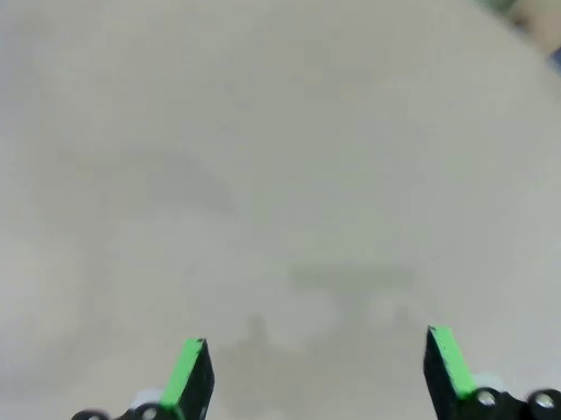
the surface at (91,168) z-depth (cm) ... 27
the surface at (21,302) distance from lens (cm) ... 26
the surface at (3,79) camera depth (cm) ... 28
